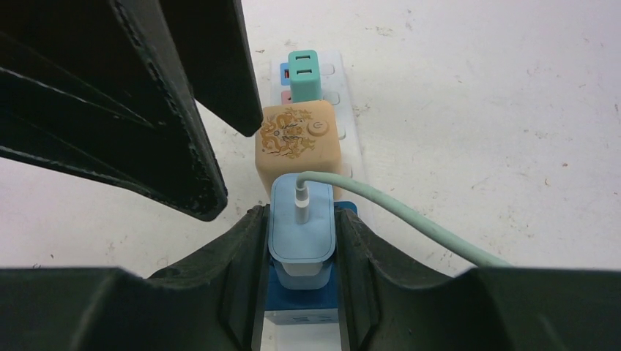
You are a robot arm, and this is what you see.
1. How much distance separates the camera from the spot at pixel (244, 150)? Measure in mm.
Approximately 319 millimeters.
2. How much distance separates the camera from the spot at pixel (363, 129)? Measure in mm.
Approximately 324 millimeters.
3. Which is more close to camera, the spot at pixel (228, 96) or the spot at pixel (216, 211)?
The spot at pixel (216, 211).
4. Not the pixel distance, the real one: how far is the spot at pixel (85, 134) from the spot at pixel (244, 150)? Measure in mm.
Approximately 233 millimeters.
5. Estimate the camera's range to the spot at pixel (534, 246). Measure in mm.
Approximately 253 millimeters.
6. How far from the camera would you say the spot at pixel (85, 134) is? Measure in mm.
Approximately 86 millimeters.
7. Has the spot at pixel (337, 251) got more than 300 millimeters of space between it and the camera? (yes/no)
No.
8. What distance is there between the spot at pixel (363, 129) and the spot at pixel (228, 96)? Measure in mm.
Approximately 194 millimeters.
